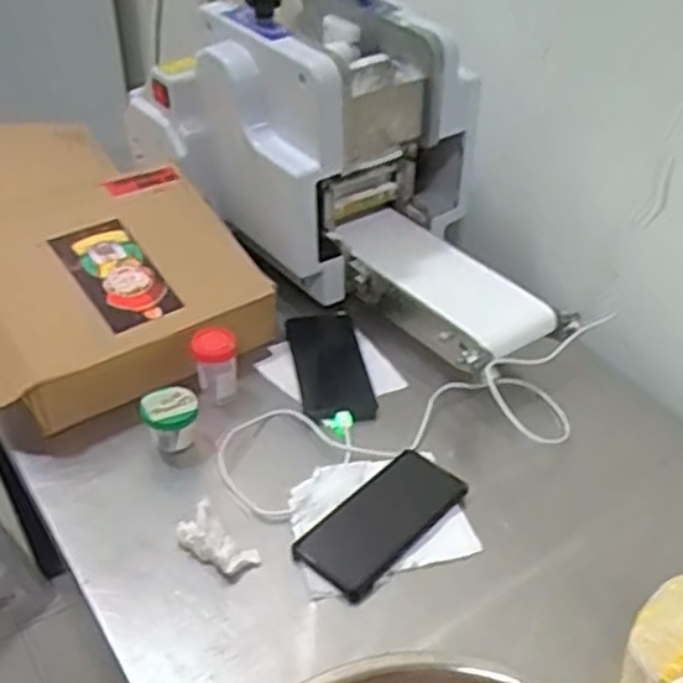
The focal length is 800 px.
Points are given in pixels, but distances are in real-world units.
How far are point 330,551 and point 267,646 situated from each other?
100mm

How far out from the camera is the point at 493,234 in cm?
107.5

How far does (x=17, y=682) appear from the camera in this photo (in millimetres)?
1405

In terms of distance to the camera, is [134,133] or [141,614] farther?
[134,133]

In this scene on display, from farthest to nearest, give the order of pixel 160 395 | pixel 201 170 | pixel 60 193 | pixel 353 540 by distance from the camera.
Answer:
pixel 201 170 > pixel 60 193 > pixel 160 395 > pixel 353 540

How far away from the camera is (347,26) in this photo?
967 mm

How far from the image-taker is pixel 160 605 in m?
0.64

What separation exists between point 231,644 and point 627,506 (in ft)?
1.29

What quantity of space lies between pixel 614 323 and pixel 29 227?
594 millimetres

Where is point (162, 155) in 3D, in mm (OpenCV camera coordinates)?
(-203, -208, 972)

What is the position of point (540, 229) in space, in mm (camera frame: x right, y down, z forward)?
(261, -143, 1054)

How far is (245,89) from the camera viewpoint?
88.5 cm

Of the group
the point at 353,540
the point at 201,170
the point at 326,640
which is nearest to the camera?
the point at 326,640

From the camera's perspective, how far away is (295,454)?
0.76 meters

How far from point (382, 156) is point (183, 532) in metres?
0.45

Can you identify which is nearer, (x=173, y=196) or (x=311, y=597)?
(x=311, y=597)

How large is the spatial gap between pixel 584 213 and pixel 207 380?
0.53m

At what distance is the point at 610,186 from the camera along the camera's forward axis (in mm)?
1014

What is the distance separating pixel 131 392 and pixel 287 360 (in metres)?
0.17

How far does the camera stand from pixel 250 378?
2.782 ft

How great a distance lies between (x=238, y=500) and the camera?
73.9 cm

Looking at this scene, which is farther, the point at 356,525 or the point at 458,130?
the point at 458,130

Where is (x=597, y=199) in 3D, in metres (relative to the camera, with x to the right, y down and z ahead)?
(0.325, -0.176, 1.021)
